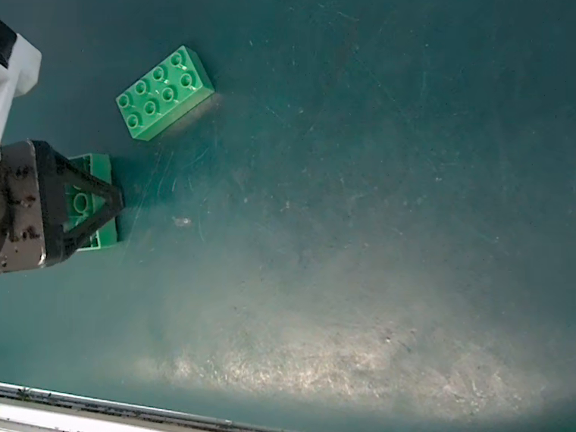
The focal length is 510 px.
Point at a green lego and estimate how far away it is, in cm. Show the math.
Position in the image: (162, 96)
Opposite edges: (126, 124), (202, 66)
Span in the image = √((202 − 126)² + (124 − 66)²) = 96 px
True span ≈ 6.6 cm
Distance = focal length × true span / span in the image = 510 × 6.6 / 96 = 35.1 cm
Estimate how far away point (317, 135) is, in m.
0.322
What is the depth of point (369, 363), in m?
0.306
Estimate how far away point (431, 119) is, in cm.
29.8
